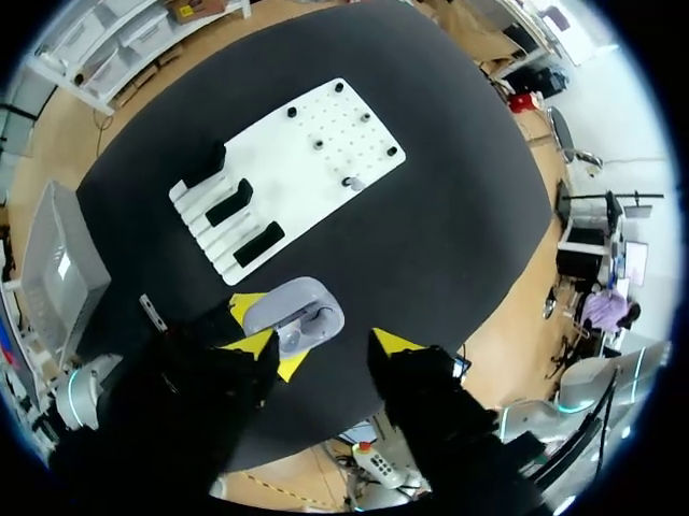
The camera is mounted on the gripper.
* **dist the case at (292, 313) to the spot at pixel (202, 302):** 227 millimetres.
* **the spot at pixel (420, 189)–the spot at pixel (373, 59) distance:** 239 millimetres.
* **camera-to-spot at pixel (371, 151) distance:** 283 millimetres.
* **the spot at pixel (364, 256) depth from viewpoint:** 300 millimetres.
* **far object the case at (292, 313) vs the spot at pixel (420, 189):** The spot at pixel (420, 189).
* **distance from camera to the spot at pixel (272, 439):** 304 millimetres.
